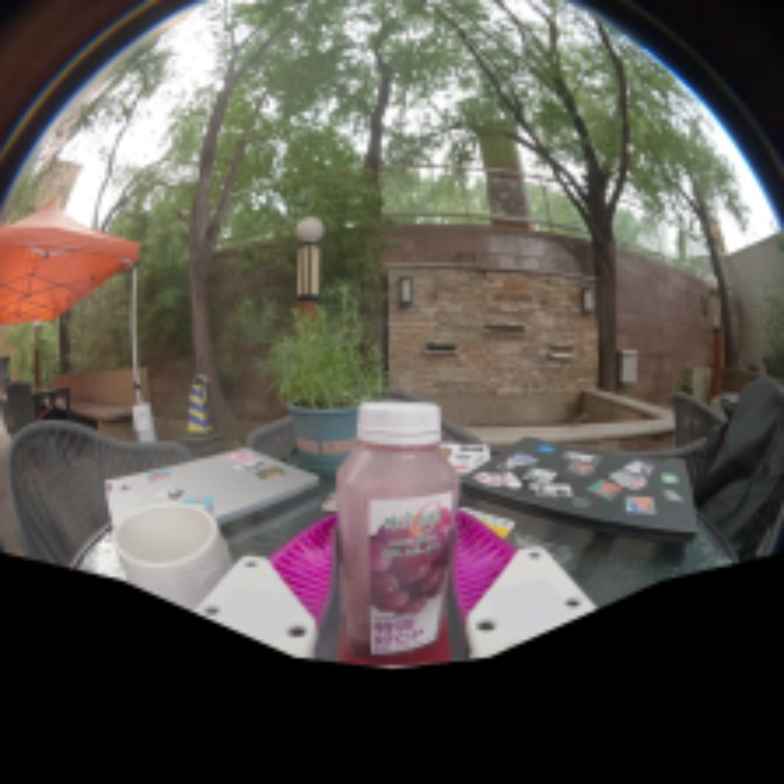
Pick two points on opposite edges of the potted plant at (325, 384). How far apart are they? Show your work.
Physical span ~ 17.8 cm
Endpoints: (284, 398), (384, 365)
Span in the image = sqrt((384 - 284)**2 + (398 - 365)**2) = 105 px
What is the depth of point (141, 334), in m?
2.640
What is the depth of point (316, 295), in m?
2.472
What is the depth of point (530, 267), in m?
2.745
